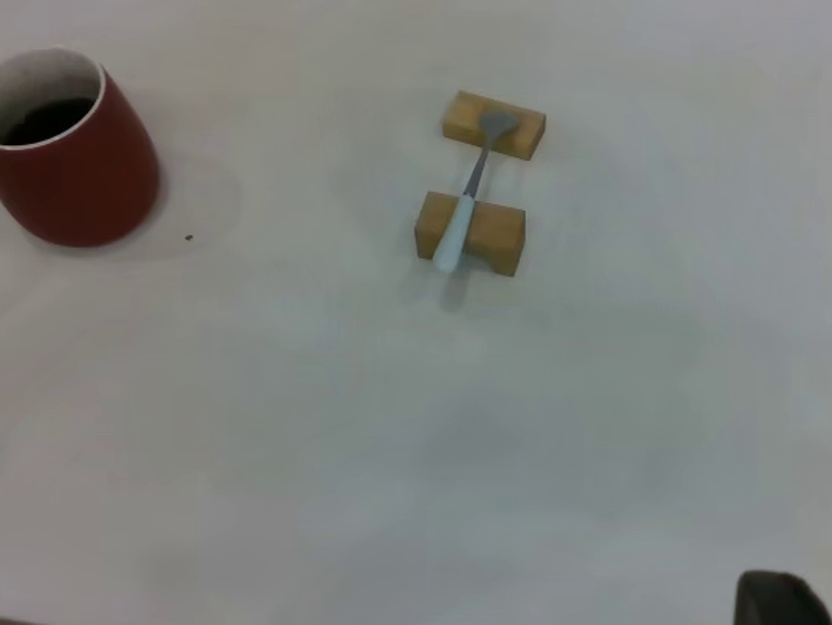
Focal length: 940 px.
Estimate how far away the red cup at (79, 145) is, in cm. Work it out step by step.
Actual size ≈ 10.9 cm
Endpoints: (79, 54), (79, 246)
Size in the image = 246 − 54 = 192 px
Depth = focal length × actual size ÷ size in the image = 940 × 10.9 ÷ 192 = 53.4 cm
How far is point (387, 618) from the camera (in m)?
0.46
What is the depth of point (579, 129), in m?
0.62
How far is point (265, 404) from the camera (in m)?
0.52
